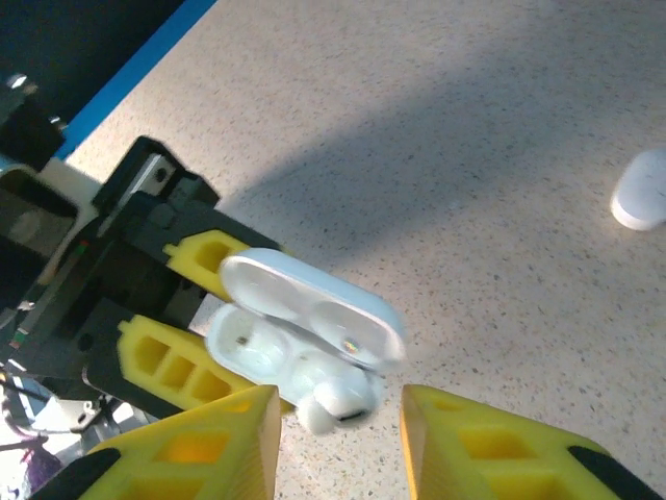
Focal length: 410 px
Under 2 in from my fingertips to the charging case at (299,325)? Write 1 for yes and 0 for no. 1
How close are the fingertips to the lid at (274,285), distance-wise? ~1.7 in.
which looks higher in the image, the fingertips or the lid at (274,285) The lid at (274,285).
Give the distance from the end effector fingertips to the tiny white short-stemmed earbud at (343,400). ~1.1 in.
